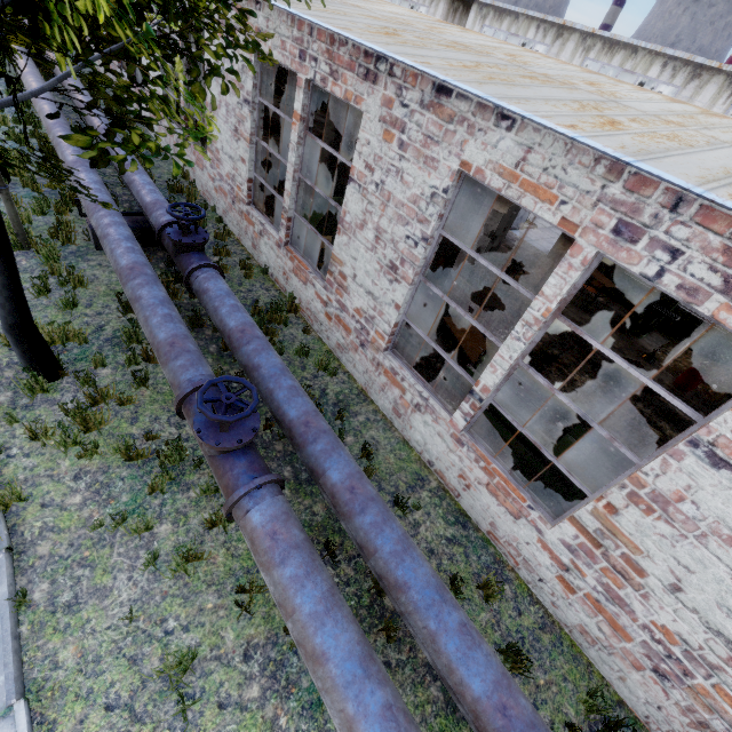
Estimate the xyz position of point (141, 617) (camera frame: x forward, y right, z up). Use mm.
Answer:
(4047, -2485, -2776)

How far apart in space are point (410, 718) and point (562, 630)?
320 cm

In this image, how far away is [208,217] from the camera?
10.6m

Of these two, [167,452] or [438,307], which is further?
[438,307]

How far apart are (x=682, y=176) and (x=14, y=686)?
7.40 m

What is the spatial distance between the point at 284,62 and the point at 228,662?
9093 mm

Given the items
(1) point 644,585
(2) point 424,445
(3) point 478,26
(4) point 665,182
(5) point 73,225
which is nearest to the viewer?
(4) point 665,182

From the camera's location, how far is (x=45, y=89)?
317 cm

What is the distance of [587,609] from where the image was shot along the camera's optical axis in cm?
480

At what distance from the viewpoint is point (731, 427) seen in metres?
3.20

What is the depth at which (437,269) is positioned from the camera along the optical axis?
12.0 meters

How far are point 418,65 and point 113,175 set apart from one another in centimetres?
1053

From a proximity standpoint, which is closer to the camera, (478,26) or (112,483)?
(112,483)

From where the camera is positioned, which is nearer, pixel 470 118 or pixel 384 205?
pixel 470 118

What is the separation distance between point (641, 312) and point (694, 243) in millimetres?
10968

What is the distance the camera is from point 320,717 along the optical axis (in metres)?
3.87

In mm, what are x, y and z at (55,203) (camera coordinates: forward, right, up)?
(8570, -7271, 3816)

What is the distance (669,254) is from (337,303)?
5233mm

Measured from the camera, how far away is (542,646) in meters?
4.93

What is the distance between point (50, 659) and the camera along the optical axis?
364cm

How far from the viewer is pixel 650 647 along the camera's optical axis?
429cm

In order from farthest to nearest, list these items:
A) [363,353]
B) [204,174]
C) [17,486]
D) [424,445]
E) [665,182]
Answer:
[204,174] → [363,353] → [424,445] → [17,486] → [665,182]

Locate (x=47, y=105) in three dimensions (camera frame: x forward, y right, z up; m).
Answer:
(9.93, -8.64, 7.06)
